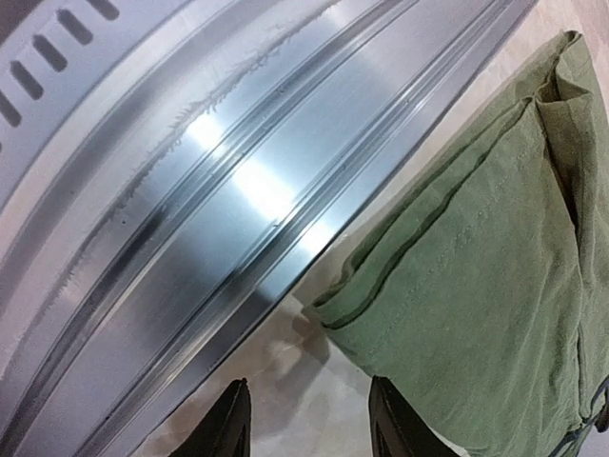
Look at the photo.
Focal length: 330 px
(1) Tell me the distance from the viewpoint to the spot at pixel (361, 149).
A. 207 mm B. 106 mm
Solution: B. 106 mm
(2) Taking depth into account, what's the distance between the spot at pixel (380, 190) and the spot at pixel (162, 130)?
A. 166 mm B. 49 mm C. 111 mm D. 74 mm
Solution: D. 74 mm
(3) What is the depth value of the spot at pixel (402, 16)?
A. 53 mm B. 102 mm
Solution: B. 102 mm
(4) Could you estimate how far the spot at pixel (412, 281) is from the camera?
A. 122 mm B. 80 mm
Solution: A. 122 mm
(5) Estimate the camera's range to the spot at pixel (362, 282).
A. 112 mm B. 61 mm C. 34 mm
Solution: A. 112 mm
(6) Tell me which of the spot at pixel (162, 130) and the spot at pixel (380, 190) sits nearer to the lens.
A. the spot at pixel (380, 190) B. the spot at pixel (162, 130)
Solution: B. the spot at pixel (162, 130)
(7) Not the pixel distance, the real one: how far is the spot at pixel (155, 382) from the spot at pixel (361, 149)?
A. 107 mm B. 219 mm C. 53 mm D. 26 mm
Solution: A. 107 mm
